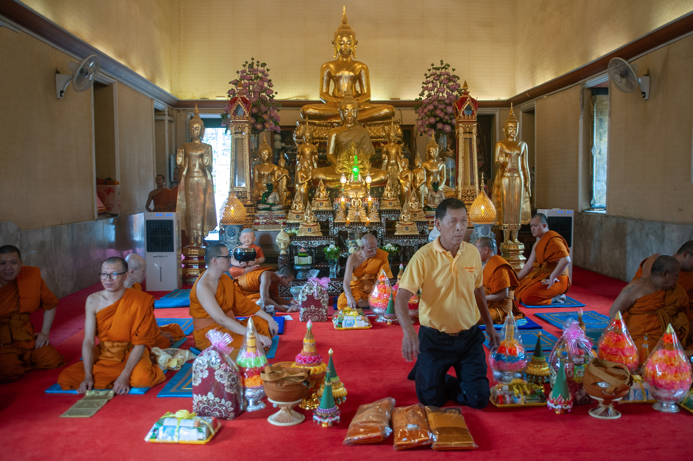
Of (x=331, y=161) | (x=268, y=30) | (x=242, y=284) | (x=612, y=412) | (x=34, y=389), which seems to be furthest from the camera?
(x=268, y=30)

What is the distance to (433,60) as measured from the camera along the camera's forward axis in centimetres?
1139

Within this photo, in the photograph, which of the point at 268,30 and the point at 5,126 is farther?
the point at 268,30

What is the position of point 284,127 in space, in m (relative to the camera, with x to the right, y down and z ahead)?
(-1.35, -2.25, 10.90)

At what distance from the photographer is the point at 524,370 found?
10.8 feet

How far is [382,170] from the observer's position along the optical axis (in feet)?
27.1

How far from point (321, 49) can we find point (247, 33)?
1.68 metres

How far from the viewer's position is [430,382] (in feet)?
9.98

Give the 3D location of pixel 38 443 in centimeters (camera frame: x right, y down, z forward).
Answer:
(-166, 115, 269)

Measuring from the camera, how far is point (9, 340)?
372 centimetres

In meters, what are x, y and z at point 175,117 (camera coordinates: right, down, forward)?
(-3.78, -2.50, 11.03)

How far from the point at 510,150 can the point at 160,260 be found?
5130 millimetres

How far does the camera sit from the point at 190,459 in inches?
99.7

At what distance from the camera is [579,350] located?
125 inches

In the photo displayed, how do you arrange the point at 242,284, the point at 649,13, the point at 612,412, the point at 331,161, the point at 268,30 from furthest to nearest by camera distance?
the point at 268,30, the point at 331,161, the point at 649,13, the point at 242,284, the point at 612,412

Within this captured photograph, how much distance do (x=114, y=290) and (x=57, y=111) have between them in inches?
165

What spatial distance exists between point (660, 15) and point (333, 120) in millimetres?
4984

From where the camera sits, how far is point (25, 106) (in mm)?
5746

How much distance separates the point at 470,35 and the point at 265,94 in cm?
568

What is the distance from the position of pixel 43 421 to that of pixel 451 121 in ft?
23.3

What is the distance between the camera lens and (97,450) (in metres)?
2.61

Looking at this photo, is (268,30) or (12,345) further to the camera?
(268,30)

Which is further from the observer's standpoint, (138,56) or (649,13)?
(138,56)
